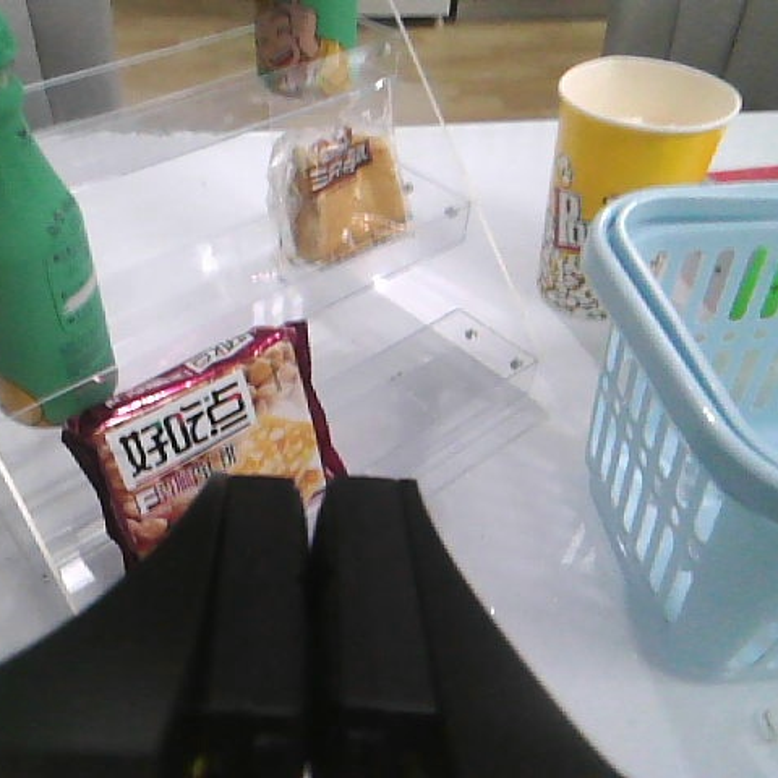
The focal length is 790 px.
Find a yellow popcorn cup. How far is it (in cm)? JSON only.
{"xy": [642, 120], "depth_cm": 56.7}
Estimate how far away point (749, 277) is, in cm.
45.7
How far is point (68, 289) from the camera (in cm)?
37.2
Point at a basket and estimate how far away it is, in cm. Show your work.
Pixel: (710, 276)
Endpoints: (707, 185), (707, 676)
Apparent span = 676 − 185 = 491 px
Real span ≈ 25.6 cm
Depth = focal length × real span ÷ apparent span = 790 × 25.6 ÷ 491 = 41.2 cm
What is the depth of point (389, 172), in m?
0.516
